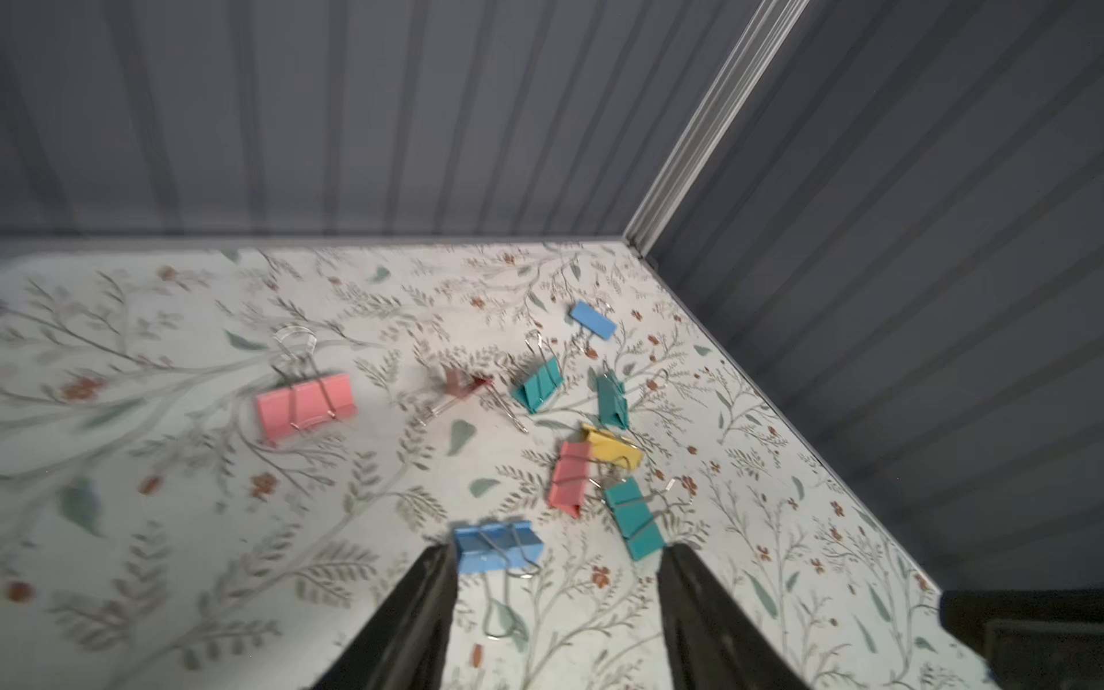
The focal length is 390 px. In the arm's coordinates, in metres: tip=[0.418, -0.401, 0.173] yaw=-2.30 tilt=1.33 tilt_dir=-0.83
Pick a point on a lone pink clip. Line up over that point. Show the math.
Lone pink clip: at (305, 406)
Spot straight below the gripper: (432, 685)
Error right in the picture ≈ -0.109 m
Error up in the picture ≈ 0.119 m
Picture right, in the arm's axes = (cos(yaw), sin(yaw)) = (cos(-2.30), sin(-2.30)) = (-0.666, -0.746)
Picture up, in the arm's axes = (-sin(yaw), cos(yaw)) = (0.746, -0.666)
Move = error right * picture right + error up * picture up = -0.109 * (-0.666, -0.746) + 0.119 * (0.746, -0.666) = (0.161, 0.002) m
Goal = tip + move = (0.418, -0.401) + (0.161, 0.002) = (0.579, -0.399) m
Distance to move = sqrt(0.161^2 + 0.002^2) = 0.161 m
Lined up before the move (within 0.02 m)? 0.161 >= 0.02, so no
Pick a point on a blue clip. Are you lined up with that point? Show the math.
Blue clip: at (499, 547)
Spot straight below the gripper: (432, 685)
Error right in the picture ≈ 0.023 m
Error up in the picture ≈ 0.060 m
Picture right, in the arm's axes = (cos(yaw), sin(yaw)) = (cos(-2.30), sin(-2.30)) = (-0.666, -0.746)
Picture up, in the arm's axes = (-sin(yaw), cos(yaw)) = (0.746, -0.666)
Move = error right * picture right + error up * picture up = 0.023 * (-0.666, -0.746) + 0.060 * (0.746, -0.666) = (0.029, -0.057) m
Goal = tip + move = (0.418, -0.401) + (0.029, -0.057) = (0.447, -0.458) m
Distance to move = sqrt(0.029^2 + (-0.057)^2) = 0.064 m
Lined up (within 0.02 m)? 0.064 >= 0.02, so no
